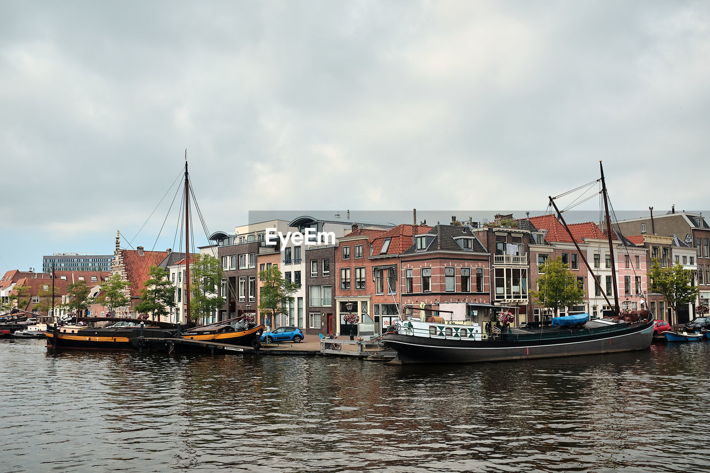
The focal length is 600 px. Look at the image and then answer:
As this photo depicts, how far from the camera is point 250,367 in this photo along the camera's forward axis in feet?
130

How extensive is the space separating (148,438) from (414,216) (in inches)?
2130

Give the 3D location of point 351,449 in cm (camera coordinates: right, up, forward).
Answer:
(-11, -643, 1817)

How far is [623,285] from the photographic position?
242 feet

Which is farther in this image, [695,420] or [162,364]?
[162,364]

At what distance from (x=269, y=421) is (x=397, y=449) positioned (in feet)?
20.0

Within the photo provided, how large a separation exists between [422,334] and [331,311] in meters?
28.6

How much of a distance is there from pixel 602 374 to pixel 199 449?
85.0 feet

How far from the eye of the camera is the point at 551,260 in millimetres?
65438

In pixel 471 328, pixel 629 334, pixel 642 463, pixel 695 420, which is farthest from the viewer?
pixel 629 334

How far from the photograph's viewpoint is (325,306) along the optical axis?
6844cm

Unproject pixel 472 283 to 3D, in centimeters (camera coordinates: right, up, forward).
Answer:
(1169, -462, 5966)

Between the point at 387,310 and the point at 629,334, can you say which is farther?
the point at 387,310

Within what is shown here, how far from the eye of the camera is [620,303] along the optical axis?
71938 millimetres

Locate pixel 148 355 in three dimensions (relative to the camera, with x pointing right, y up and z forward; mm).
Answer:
(-17450, -10099, 50938)

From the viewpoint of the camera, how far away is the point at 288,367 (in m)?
39.1

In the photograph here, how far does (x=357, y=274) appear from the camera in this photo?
65.7 m

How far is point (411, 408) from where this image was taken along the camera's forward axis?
80.6 ft

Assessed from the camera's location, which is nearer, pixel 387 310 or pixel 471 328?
pixel 471 328

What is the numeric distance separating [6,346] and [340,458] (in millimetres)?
62451

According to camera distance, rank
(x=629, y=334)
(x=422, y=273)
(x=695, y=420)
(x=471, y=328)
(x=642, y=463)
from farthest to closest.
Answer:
(x=422, y=273) → (x=629, y=334) → (x=471, y=328) → (x=695, y=420) → (x=642, y=463)

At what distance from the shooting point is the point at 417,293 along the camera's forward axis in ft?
194

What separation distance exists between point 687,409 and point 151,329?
151ft
